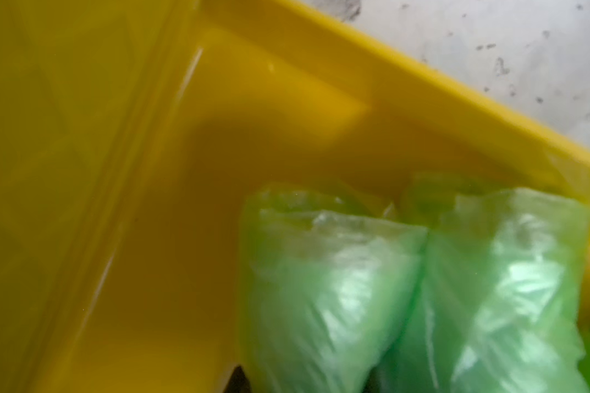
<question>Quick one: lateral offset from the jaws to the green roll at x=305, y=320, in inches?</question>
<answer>0.1 inches to the right</answer>
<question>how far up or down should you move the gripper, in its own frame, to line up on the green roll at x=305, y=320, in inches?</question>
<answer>1.3 inches up</answer>
